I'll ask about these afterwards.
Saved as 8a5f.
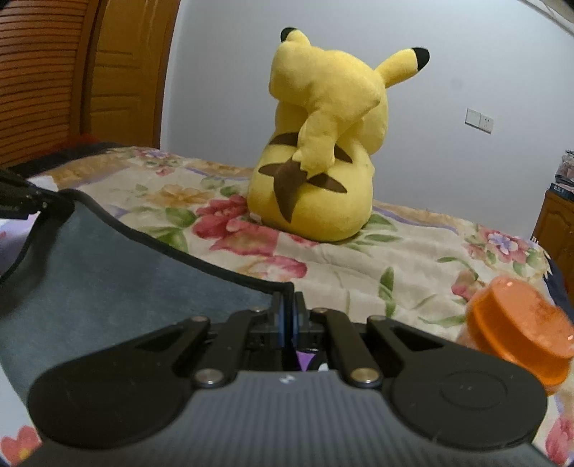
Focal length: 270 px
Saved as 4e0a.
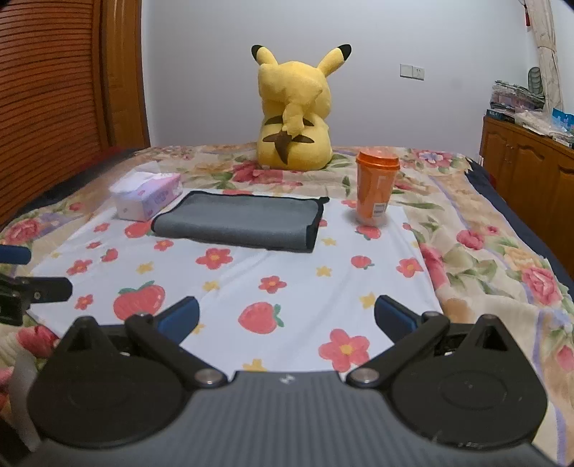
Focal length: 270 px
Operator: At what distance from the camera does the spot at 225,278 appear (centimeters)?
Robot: 36
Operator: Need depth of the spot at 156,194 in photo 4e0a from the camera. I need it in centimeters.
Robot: 52
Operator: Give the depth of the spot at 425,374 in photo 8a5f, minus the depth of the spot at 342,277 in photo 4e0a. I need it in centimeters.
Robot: -31
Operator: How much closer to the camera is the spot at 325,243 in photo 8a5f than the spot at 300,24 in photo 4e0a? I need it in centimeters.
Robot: 84
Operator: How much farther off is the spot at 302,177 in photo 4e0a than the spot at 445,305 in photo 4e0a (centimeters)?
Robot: 45
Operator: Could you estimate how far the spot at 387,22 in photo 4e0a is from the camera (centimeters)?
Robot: 121
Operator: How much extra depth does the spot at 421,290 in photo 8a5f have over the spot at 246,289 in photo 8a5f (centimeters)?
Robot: 21
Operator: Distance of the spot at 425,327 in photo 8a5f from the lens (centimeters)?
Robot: 29
